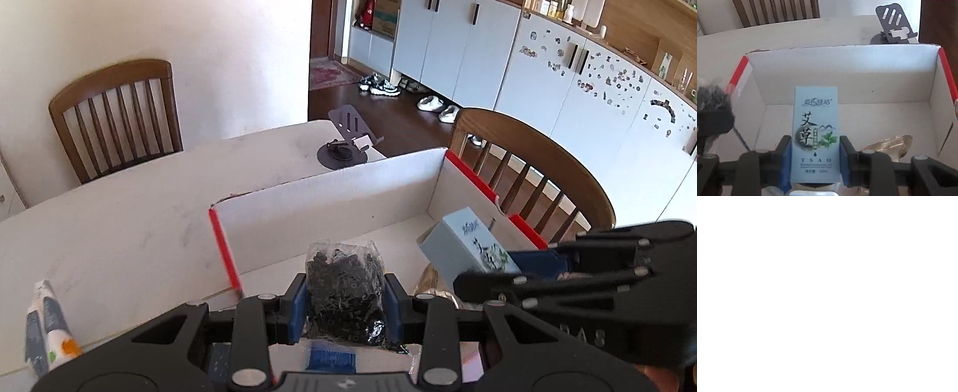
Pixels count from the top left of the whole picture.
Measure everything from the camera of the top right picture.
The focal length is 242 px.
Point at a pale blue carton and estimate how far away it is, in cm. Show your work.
Location: (816, 132)
Opposite edges: (791, 137), (839, 134)
Apparent size = √((839 − 791)² + (137 − 134)²) = 48 px
Physical size ≈ 2.7 cm
Distance from the camera = focal length × physical size / apparent size = 242 × 2.7 / 48 = 13.6 cm
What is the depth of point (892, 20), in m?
0.43
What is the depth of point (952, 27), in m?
1.75
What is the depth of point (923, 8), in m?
2.03
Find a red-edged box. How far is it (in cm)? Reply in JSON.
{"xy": [948, 83], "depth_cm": 24.7}
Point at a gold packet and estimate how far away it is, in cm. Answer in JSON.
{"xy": [890, 145], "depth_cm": 26.9}
